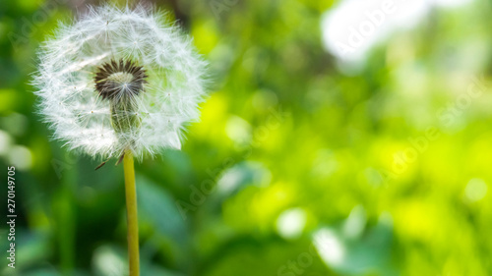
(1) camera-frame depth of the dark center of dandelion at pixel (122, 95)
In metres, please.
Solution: 0.181 m, roughly.
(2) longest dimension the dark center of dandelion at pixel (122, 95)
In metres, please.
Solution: 0.023 m end to end.
